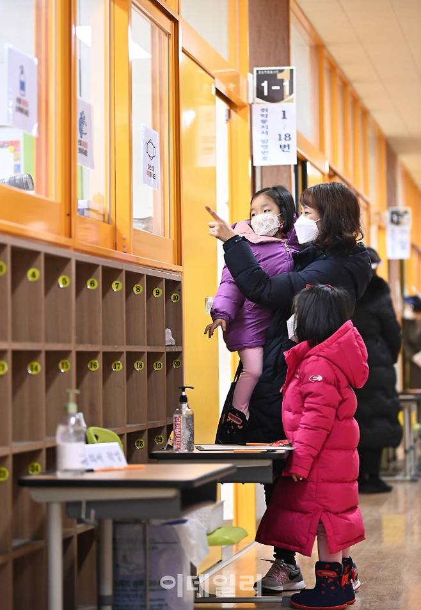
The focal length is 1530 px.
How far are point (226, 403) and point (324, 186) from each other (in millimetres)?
967

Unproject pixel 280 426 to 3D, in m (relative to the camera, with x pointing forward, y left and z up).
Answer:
(5.99, -0.27, -0.48)

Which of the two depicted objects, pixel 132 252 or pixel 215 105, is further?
pixel 215 105

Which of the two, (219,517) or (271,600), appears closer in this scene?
(219,517)

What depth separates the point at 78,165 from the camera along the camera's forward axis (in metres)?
5.13

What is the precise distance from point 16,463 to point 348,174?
11249 millimetres

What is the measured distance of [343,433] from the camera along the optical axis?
567 centimetres

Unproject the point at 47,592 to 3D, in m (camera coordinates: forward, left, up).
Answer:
(3.97, 0.42, -0.75)

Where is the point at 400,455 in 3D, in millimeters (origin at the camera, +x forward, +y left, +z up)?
(17491, -2182, -1727)

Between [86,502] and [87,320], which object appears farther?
[87,320]

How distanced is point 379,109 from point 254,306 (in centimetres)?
1132

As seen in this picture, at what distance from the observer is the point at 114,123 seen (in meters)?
5.72

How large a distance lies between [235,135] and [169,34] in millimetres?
2443

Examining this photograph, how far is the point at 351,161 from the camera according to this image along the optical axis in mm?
15781

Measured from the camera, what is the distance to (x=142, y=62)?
616 cm

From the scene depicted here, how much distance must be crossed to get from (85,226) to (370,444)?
6.69 meters

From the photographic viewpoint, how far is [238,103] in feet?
29.4

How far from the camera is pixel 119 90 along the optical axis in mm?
5738

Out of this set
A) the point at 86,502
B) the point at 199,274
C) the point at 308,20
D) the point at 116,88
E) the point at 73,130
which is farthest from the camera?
the point at 308,20

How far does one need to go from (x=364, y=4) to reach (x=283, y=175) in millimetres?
2491

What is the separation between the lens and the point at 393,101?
16.5 metres

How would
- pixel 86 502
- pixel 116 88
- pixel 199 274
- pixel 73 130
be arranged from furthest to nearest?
1. pixel 199 274
2. pixel 116 88
3. pixel 73 130
4. pixel 86 502

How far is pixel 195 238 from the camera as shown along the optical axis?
7.62 metres
